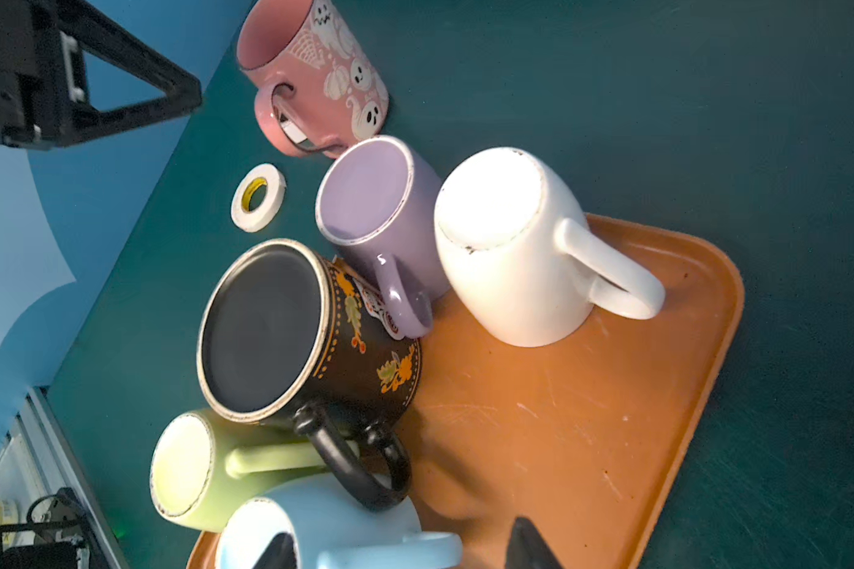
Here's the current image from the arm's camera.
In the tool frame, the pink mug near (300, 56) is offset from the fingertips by 6.2 centimeters left, 11.6 centimeters up and 30.1 centimeters forward.
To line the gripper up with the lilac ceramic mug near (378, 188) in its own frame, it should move 0.2 centimeters left and 4.2 centimeters up.
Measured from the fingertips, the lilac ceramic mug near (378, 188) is 20.8 centimeters away.
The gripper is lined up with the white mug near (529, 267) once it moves 6.9 centimeters right and 2.3 centimeters up.
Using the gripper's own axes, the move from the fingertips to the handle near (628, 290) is 11.8 centimeters right, 1.2 centimeters up and 12.2 centimeters forward.
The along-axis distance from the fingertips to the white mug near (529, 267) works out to 12.1 centimeters.
